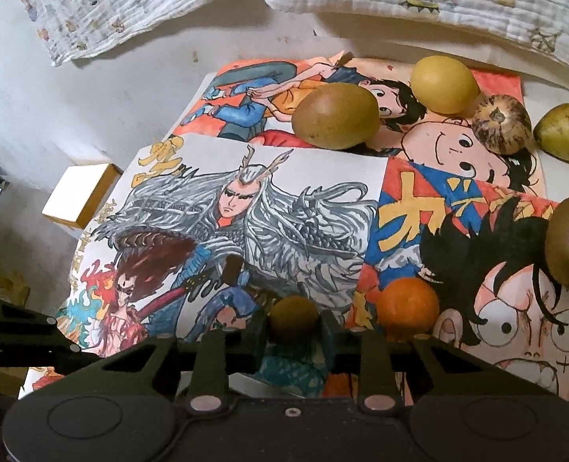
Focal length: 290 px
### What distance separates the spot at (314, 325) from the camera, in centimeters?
approximately 13.8 cm

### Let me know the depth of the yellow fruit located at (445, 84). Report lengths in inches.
approximately 7.8 in

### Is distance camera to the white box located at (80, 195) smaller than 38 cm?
nope

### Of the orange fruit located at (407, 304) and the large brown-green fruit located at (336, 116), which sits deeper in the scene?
the large brown-green fruit

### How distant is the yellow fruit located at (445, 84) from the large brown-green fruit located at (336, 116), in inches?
approximately 4.1 in

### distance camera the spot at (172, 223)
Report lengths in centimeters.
approximately 22.8 cm

